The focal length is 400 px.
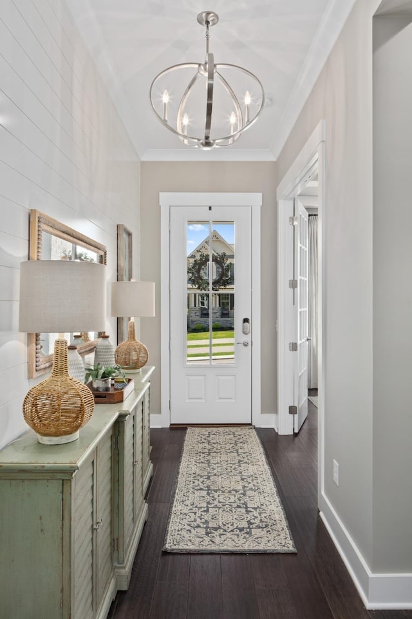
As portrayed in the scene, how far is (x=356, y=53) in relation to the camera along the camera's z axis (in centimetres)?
192

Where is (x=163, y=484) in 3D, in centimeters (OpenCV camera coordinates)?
(-30, 126, 286)

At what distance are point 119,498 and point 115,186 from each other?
7.18ft

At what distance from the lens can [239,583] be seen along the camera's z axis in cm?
187

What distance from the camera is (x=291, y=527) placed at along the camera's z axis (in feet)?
7.61

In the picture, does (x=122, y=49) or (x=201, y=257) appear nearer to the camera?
(x=122, y=49)

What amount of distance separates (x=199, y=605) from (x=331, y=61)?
114 inches

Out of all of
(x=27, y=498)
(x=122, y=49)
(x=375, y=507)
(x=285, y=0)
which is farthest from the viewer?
(x=122, y=49)

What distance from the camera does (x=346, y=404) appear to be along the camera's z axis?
6.82 ft

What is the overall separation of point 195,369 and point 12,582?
3.01 metres

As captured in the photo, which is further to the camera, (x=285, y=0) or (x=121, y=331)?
(x=121, y=331)

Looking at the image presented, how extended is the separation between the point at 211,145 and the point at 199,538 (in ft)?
7.07

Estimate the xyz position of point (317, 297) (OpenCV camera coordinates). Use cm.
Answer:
(166, -18, 593)

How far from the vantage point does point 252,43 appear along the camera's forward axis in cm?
244

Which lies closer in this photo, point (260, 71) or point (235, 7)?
point (235, 7)

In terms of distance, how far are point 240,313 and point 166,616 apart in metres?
2.83

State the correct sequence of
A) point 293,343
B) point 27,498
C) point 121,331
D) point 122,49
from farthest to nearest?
point 293,343
point 121,331
point 122,49
point 27,498

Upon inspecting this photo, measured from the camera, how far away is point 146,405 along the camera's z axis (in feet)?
8.63

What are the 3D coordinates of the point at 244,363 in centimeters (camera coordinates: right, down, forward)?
(41, 56, 415)

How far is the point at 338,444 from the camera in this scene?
2191 mm

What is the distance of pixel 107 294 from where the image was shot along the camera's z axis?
2.69 metres

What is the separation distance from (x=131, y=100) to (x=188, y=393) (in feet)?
9.04

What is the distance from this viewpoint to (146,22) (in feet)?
7.36
